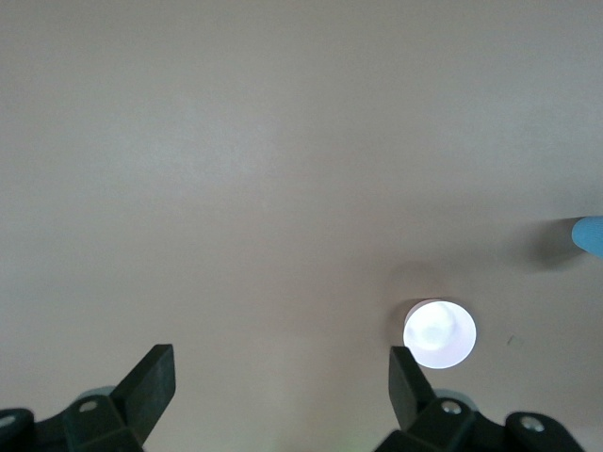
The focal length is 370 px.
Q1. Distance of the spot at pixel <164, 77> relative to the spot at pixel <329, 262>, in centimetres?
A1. 41.2 cm.

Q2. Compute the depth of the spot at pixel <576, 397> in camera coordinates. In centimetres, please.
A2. 64.6 cm.

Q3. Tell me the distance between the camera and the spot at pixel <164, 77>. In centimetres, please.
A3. 59.7 cm.

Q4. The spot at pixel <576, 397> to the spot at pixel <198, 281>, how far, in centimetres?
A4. 70.5 cm.

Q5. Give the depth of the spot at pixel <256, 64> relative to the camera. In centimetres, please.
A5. 58.7 cm.

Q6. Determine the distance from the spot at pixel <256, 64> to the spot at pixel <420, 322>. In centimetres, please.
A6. 51.4 cm.

